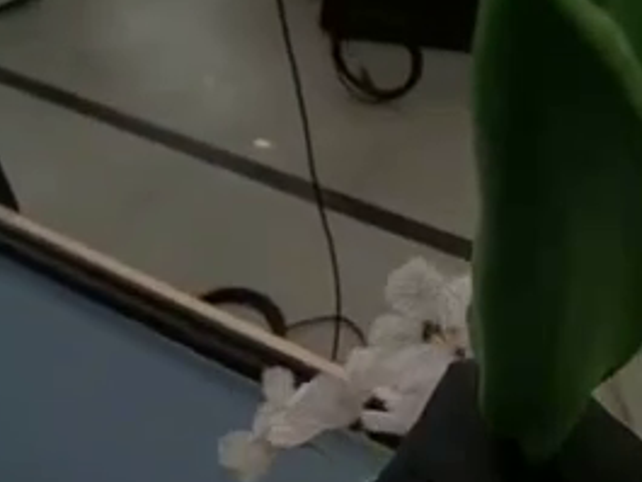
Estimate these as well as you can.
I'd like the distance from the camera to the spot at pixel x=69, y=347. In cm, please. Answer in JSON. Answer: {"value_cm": 58.5}
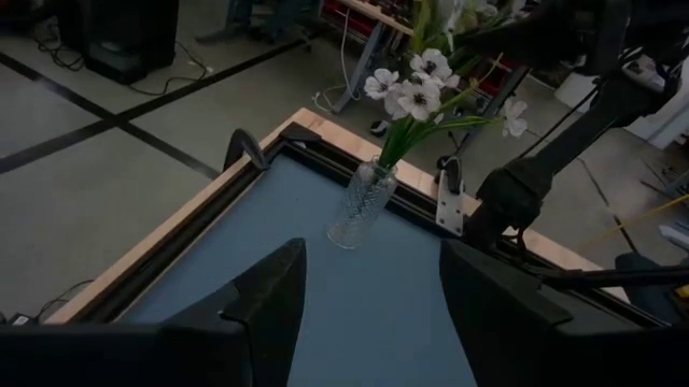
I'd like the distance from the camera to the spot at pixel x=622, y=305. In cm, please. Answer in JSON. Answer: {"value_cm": 62.1}
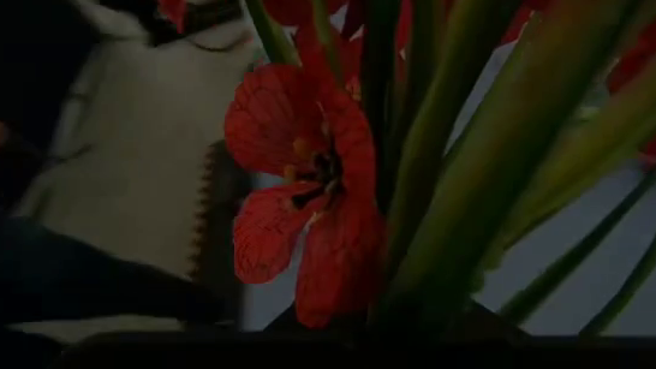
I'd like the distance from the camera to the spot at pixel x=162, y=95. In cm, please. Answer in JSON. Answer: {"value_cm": 219.9}
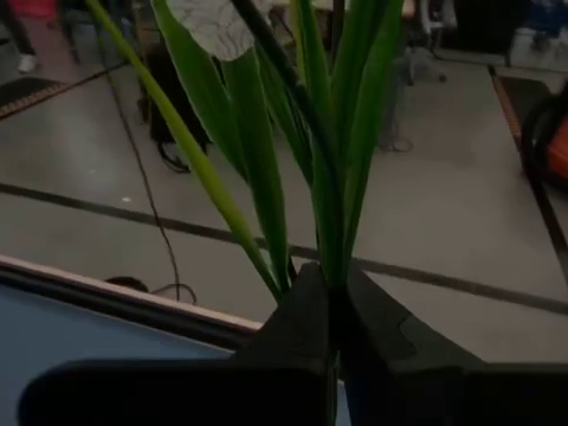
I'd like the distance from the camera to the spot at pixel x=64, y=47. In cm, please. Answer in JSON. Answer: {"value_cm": 417.1}
